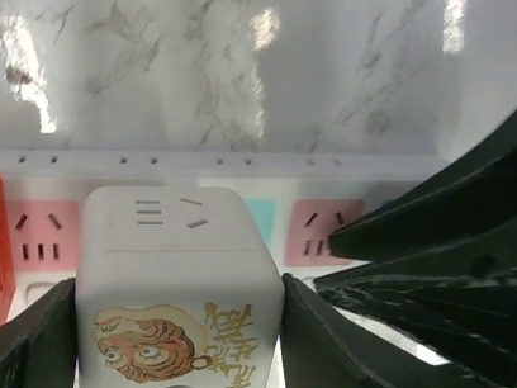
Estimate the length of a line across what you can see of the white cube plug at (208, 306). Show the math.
Physical size ≈ 5.3 cm
Opposite edges: (76, 306), (281, 306)
Apparent size = 281 - 76 = 205 px
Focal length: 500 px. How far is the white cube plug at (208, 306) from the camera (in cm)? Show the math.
Depth = focal length × physical size / apparent size = 500 × 5.3 / 205 = 12.9 cm
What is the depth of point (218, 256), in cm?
13.6
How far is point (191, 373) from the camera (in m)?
0.14
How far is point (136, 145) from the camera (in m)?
0.23
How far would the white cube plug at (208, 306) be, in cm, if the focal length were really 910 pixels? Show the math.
Depth = focal length × physical size / apparent size = 910 × 5.3 / 205 = 23.5 cm
